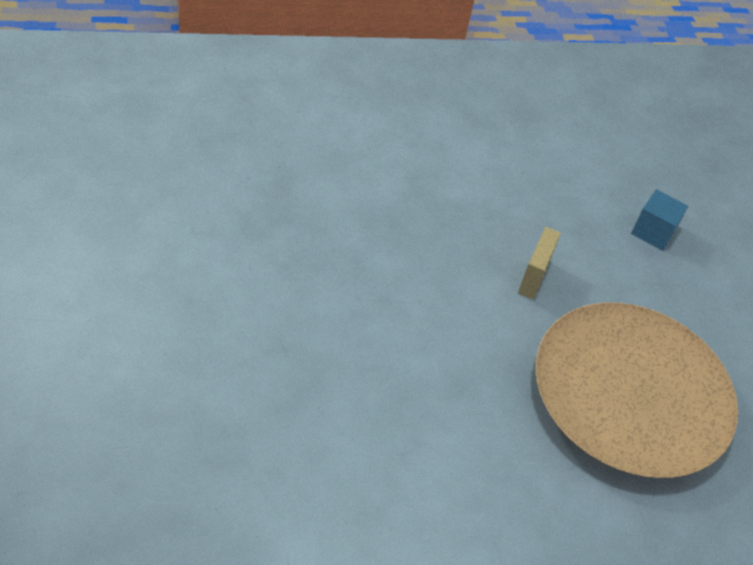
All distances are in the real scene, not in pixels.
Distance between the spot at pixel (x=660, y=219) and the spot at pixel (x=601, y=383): 8.2 inches
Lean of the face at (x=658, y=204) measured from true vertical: 90°
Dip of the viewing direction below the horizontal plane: 49°
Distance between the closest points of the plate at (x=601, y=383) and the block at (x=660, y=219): 4.3 inches
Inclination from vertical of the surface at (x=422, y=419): 90°
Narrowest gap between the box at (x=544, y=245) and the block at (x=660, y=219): 4.3 inches
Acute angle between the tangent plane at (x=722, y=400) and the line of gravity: 58°
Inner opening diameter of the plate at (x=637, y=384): 7.4 inches
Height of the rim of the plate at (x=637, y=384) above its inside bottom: 0.8 inches
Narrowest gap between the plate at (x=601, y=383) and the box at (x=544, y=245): 1.6 inches
